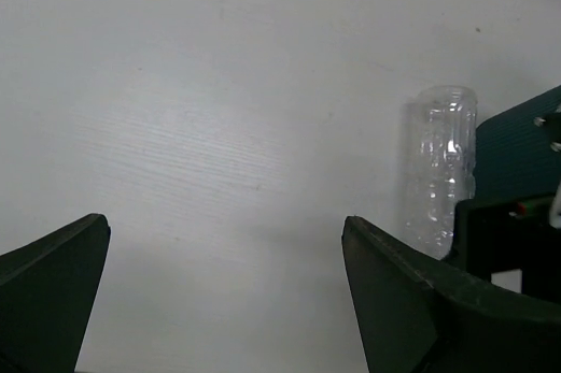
The bottle @ (442, 114) closer than 30 centimeters to the fingertips?
1. No 2. Yes
=> 1. No
